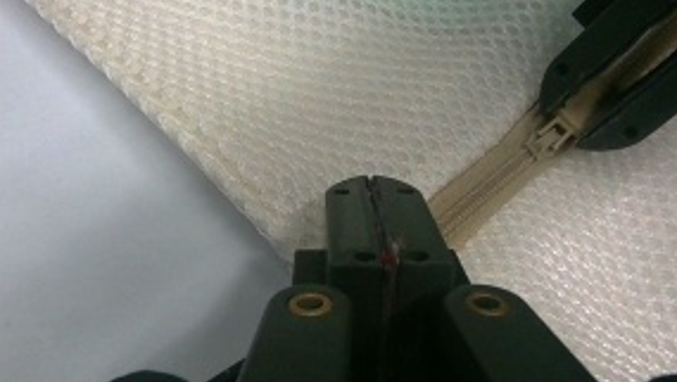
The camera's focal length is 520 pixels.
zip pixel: (481, 191)
